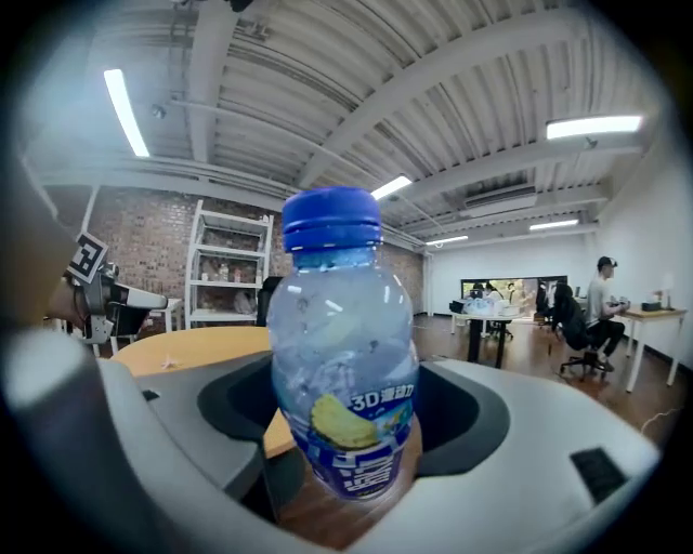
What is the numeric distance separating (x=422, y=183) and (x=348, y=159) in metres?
1.365

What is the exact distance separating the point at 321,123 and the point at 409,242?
4756 mm

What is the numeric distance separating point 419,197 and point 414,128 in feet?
4.353

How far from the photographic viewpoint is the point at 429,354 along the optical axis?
2310 millimetres

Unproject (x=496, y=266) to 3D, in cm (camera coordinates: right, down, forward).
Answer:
(460.1, -26.5, 402.3)

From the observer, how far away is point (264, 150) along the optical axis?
1944mm

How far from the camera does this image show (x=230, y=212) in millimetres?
2302

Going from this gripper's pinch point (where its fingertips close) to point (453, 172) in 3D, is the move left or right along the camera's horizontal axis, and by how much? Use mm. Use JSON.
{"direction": "right", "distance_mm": 1702}

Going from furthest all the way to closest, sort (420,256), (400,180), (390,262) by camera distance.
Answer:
1. (420,256)
2. (390,262)
3. (400,180)

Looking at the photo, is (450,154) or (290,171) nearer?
(450,154)

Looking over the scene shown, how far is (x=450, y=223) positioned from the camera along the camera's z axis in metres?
3.749

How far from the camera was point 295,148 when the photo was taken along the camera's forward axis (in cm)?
196.9

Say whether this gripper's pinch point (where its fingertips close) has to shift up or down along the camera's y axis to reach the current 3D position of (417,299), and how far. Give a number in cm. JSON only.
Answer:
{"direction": "down", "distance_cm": 83.7}

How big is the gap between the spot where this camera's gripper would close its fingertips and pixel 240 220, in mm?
2305

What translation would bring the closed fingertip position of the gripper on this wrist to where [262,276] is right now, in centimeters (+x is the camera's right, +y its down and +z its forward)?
(-121.2, -3.7, 213.6)

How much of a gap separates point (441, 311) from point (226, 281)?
6266 millimetres

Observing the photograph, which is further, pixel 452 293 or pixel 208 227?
pixel 452 293

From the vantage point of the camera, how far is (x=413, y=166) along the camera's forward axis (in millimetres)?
2231

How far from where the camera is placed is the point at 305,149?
2007mm

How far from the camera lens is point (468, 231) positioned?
4.311 meters

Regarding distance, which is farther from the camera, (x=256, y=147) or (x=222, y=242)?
(x=222, y=242)

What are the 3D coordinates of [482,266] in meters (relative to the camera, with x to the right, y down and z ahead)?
(4.316, -0.275, 4.363)

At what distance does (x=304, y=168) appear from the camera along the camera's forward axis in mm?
2343

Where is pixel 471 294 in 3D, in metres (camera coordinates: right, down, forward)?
(3.269, 0.511, 3.691)

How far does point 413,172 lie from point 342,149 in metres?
1.353

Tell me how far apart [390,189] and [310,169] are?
1.225m

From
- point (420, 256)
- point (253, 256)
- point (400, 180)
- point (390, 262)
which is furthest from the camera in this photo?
point (420, 256)
